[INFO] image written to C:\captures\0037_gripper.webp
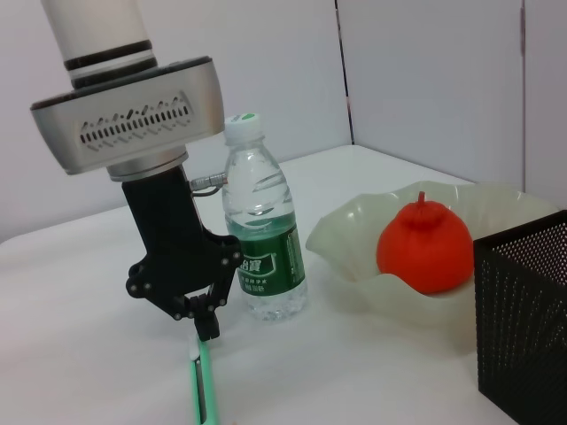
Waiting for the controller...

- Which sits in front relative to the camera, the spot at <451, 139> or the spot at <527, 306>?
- the spot at <527, 306>
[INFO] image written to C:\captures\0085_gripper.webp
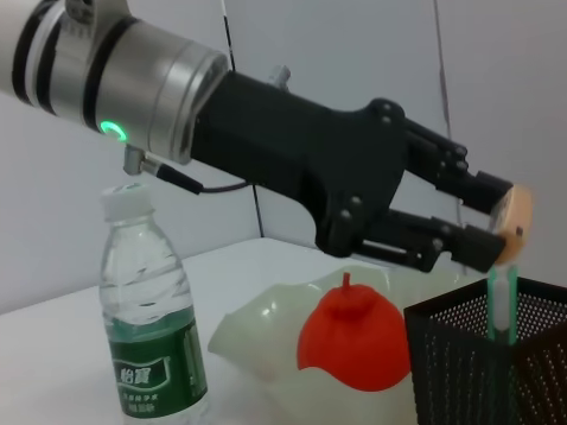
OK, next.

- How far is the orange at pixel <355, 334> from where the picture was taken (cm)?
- about 50.7 centimetres
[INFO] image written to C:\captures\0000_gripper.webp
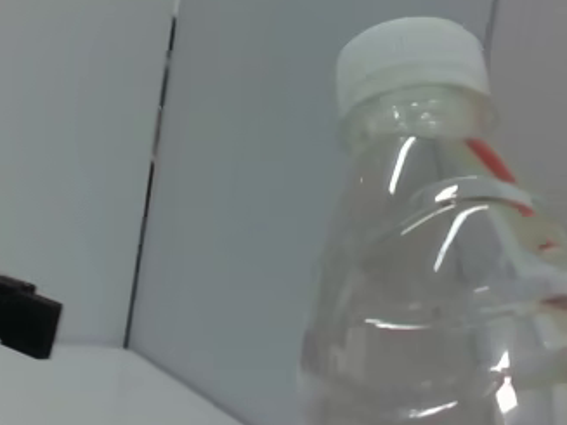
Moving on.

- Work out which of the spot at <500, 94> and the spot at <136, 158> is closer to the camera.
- the spot at <500, 94>
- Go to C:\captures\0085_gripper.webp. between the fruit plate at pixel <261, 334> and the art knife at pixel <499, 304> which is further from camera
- the fruit plate
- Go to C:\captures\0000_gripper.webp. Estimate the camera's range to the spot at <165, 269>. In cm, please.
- about 95.9 centimetres
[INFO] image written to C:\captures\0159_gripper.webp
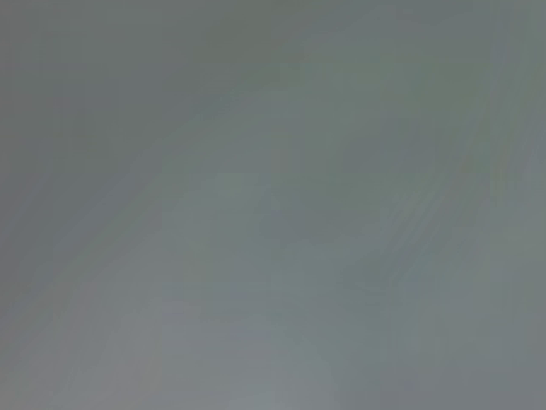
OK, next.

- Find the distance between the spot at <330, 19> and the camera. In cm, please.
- about 22.1 centimetres
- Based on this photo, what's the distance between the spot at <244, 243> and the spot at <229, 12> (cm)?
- about 5.1 centimetres
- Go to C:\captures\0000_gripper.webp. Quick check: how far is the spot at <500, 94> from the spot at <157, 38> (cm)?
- about 42.7 centimetres
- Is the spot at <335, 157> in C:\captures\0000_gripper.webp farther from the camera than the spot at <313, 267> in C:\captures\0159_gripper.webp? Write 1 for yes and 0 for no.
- 1
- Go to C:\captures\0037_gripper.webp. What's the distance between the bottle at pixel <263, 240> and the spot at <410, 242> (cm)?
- about 12.7 centimetres
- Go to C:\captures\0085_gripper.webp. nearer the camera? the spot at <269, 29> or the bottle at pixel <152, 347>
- the bottle at pixel <152, 347>
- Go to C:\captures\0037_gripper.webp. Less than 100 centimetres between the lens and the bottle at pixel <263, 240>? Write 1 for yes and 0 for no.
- 1
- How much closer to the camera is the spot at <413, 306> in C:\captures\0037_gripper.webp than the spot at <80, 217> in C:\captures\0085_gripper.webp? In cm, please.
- 50.1 centimetres
